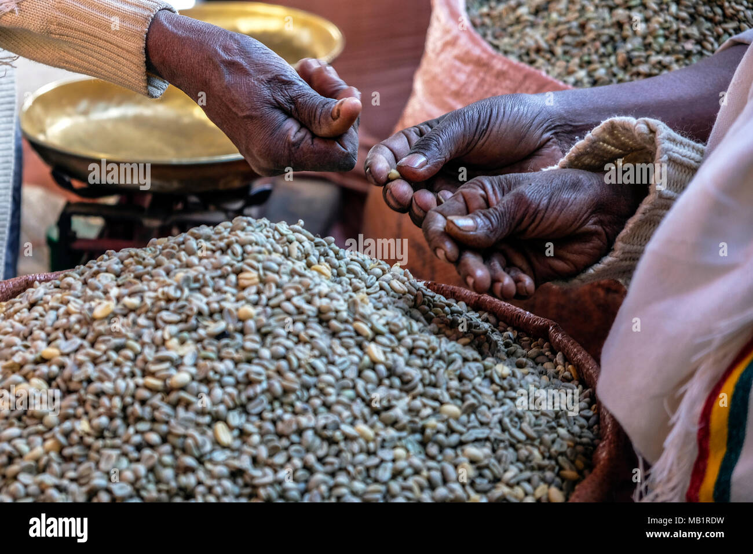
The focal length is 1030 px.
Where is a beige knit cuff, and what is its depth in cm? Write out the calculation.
Pixel: (625, 160)
Opposite edges: (616, 279), (649, 119)
Span in the image = sqrt((649 - 616)^2 + (279 - 119)^2) = 163 px
Physical span: about 11.0 cm
Distance = focal length * physical span / span in the image = 1030 * 11.0 / 163 = 69.5 cm
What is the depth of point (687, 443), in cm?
59.2
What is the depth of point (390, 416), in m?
0.601
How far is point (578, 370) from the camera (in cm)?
67.9
